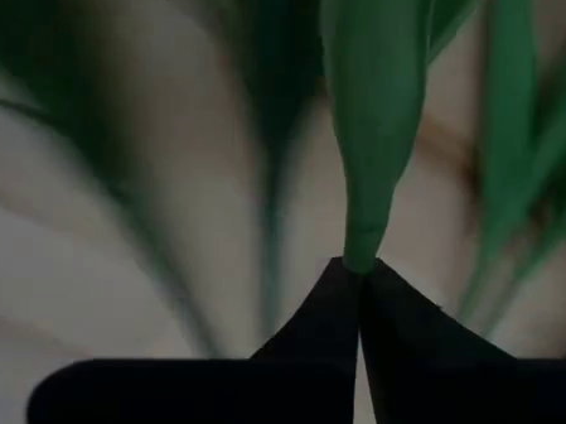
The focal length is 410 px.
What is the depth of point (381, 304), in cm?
7.7
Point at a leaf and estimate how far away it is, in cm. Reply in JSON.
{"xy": [512, 52], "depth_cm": 13.2}
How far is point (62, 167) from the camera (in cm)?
13.7
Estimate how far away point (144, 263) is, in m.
0.154
